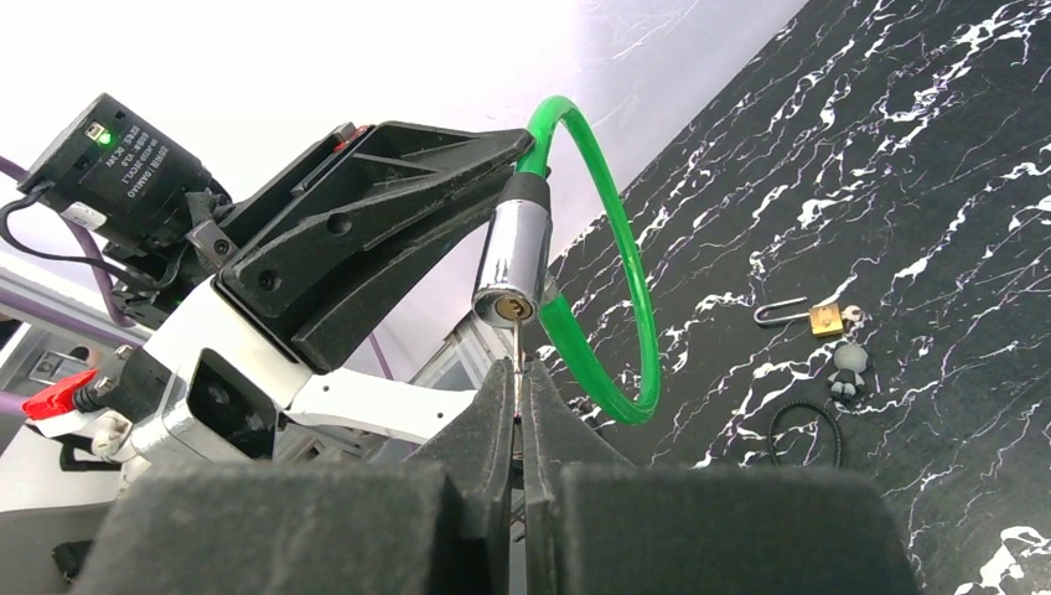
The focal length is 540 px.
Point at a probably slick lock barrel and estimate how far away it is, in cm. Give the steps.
Location: (512, 269)
Edge pixels: (484, 244), (547, 256)
Size in pixels = √((547 - 484)² + (256 - 244)²) = 64 px
Real size ≈ 2.0 cm
Depth = focal length × real size / size in pixels = 540 × 2.0 / 64 = 16.9 cm
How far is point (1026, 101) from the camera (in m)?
0.507
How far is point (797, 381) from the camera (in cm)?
50.4
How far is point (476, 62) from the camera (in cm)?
65.5
